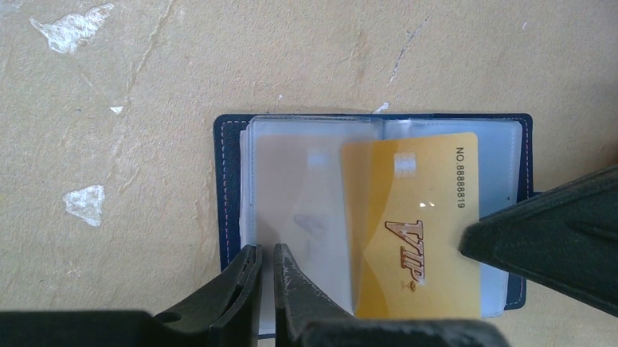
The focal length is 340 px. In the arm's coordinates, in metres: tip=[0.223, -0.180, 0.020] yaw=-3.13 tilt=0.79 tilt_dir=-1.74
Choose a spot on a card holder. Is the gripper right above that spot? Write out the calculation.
Card holder: at (293, 183)
Going straight down, the gripper lands at: (264, 247)
Offset right in the image ≈ 0.011 m
Offset up in the image ≈ 0.030 m
Image right, in the arm's axes = (cos(yaw), sin(yaw)) = (cos(-3.13), sin(-3.13)) = (-1.000, -0.012)
Image up, in the arm's axes = (-sin(yaw), cos(yaw)) = (0.012, -1.000)
Move = offset right · image right + offset up · image up = 0.011 · (-1.000, -0.012) + 0.030 · (0.012, -1.000) = (-0.011, -0.030) m
Target = tip + move = (0.223, -0.180) + (-0.011, -0.030) = (0.212, -0.210) m
Distance to move = √((-0.011)² + (-0.030)²) = 0.032 m
Lined up (within 0.02 m)? 0.032 ≥ 0.02, so no
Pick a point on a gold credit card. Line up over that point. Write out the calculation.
Gold credit card: at (412, 231)
Going straight down, the gripper lands at: (264, 247)
Offset right in the image ≈ 0.059 m
Offset up in the image ≈ 0.010 m
Image right, in the arm's axes = (cos(yaw), sin(yaw)) = (cos(-3.13), sin(-3.13)) = (-1.000, -0.012)
Image up, in the arm's axes = (-sin(yaw), cos(yaw)) = (0.012, -1.000)
Move = offset right · image right + offset up · image up = 0.059 · (-1.000, -0.012) + 0.010 · (0.012, -1.000) = (-0.059, -0.011) m
Target = tip + move = (0.223, -0.180) + (-0.059, -0.011) = (0.164, -0.191) m
Distance to move = √((-0.059)² + (-0.011)²) = 0.060 m
Already lined up (within 0.02 m)? 0.060 ≥ 0.02, so no
